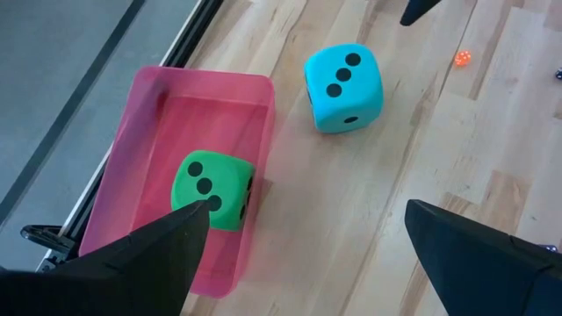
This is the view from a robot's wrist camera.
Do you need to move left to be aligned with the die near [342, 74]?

no

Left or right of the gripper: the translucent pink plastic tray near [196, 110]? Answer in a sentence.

With the gripper as reference, the translucent pink plastic tray near [196, 110] sits to the left.

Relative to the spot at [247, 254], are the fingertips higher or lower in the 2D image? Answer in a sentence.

The fingertips are higher in the 2D image.

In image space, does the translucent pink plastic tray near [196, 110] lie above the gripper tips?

Yes.

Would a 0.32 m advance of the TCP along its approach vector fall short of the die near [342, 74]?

no

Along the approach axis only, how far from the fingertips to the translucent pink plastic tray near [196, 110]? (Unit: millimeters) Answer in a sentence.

The approach depth from the fingertips to the translucent pink plastic tray near [196, 110] is about 320 mm.

